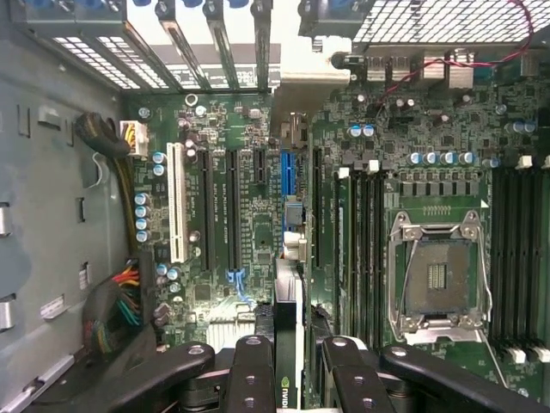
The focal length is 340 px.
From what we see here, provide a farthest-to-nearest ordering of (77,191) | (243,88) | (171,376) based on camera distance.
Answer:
(243,88)
(77,191)
(171,376)

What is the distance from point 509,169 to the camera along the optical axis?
24.5 centimetres

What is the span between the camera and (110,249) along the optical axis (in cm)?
22.8

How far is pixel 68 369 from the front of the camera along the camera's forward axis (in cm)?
17.1

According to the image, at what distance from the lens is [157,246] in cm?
25.1

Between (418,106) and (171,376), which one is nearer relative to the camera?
(171,376)

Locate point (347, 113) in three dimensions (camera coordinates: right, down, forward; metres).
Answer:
(0.055, -0.073, 0.254)

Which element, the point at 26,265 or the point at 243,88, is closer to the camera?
the point at 26,265

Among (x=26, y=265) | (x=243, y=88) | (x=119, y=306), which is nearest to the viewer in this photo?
(x=26, y=265)

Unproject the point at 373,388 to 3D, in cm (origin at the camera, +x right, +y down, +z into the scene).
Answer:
(2.3, 4.2, 7.9)

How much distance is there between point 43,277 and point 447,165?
0.270 meters

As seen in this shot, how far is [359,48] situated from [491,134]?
0.127 meters

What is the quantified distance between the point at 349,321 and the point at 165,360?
19.6 cm

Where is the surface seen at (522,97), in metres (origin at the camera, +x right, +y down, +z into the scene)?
(0.192, -0.087, 0.258)

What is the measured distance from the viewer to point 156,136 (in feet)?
0.821

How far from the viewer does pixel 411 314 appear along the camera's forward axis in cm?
26.2

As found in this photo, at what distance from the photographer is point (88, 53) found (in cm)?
17.2

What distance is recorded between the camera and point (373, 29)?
0.644ft

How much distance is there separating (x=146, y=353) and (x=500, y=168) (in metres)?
0.287

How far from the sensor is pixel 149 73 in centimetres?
20.7

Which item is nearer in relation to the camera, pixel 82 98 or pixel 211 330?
pixel 82 98

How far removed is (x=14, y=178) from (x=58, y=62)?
70 mm

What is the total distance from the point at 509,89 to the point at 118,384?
31.2cm
